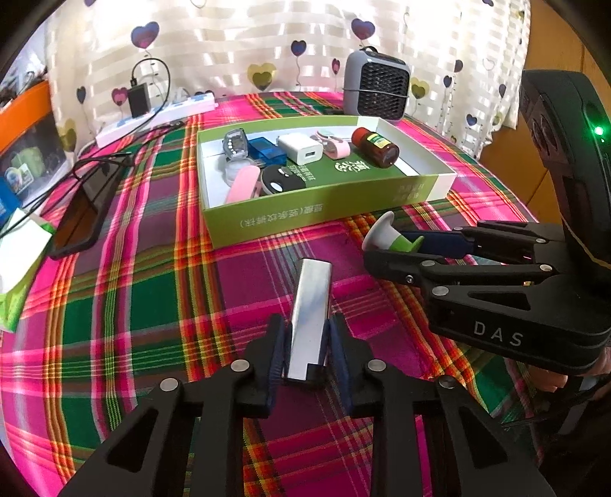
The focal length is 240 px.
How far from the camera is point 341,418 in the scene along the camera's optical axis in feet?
0.321

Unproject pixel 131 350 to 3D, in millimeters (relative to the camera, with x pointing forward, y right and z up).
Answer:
(106, -104, -54)

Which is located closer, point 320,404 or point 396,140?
point 320,404

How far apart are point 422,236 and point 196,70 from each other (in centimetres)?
54.2

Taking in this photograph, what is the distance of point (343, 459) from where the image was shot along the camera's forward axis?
0.084 m

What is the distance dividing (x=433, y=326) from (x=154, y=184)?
0.862 ft

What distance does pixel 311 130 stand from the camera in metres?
0.256

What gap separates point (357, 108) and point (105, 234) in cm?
37.2

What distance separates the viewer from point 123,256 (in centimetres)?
14.5

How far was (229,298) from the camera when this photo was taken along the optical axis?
0.135 meters

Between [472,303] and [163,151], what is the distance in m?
0.341

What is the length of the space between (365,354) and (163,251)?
0.150 metres

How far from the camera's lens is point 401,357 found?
0.119 meters

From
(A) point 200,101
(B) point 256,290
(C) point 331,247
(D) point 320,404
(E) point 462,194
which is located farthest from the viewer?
(A) point 200,101

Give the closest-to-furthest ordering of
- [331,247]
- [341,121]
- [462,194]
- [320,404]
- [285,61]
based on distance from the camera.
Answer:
[320,404] → [331,247] → [462,194] → [341,121] → [285,61]

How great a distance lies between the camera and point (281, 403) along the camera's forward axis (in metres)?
0.101

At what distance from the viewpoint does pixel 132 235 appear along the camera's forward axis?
0.157 m

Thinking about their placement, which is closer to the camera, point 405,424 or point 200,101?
point 405,424

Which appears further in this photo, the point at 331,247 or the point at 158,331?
the point at 331,247

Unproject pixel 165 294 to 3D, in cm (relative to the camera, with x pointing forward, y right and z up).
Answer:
(13.1, -8.9, -2.2)

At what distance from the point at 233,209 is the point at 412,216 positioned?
0.154m

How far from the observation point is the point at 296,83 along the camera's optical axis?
18.10 inches

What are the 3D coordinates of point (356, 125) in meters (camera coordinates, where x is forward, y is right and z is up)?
(0.272, 0.069, 0.178)
